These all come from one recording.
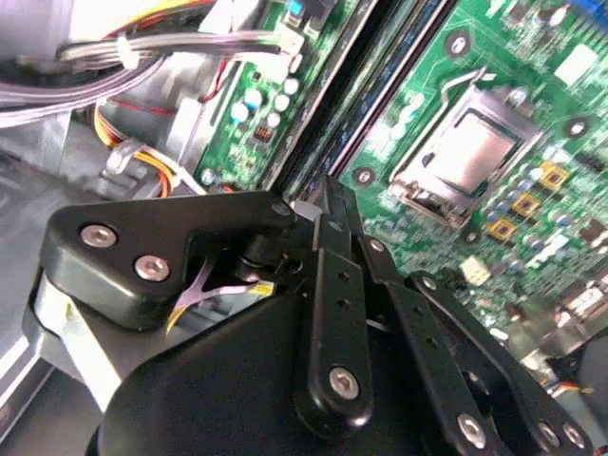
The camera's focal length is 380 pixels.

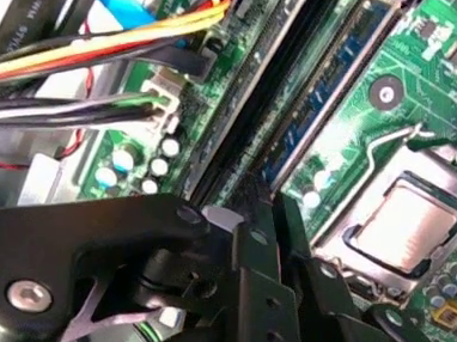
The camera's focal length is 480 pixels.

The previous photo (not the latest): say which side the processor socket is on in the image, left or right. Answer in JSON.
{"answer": "right"}
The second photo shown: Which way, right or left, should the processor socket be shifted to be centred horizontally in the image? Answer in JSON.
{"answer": "left"}
